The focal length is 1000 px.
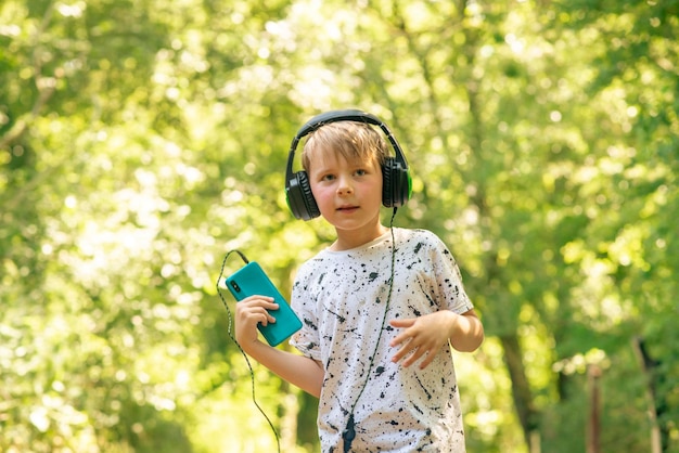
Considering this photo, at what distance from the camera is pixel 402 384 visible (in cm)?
251

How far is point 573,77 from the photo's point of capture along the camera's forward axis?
1230 cm

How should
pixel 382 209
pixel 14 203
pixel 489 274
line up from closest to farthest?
pixel 14 203, pixel 382 209, pixel 489 274

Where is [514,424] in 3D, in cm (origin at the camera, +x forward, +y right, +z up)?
(2250, 393, -444)

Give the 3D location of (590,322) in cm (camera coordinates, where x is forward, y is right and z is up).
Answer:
(1113, 279, -107)

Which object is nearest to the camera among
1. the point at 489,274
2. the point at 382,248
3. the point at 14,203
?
the point at 382,248

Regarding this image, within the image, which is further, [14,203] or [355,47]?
[355,47]

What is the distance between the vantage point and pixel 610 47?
7262 mm

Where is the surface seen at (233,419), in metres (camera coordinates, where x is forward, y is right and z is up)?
(17.27, -1.82, -3.33)

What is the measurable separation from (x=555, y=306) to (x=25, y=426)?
8.84m

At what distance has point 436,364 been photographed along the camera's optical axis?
2.58 metres

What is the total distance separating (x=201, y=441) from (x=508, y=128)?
7.37m

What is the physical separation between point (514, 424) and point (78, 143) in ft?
51.4

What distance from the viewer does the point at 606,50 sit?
720 cm

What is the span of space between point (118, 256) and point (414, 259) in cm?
615

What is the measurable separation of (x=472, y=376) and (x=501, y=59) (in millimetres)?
7679

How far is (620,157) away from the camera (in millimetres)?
11148

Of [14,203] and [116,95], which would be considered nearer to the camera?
[14,203]

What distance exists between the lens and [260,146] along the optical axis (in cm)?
1291

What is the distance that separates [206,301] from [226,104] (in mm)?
2453

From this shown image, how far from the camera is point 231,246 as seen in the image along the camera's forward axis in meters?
9.45

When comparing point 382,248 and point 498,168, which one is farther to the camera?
point 498,168

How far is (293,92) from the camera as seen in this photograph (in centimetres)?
1060
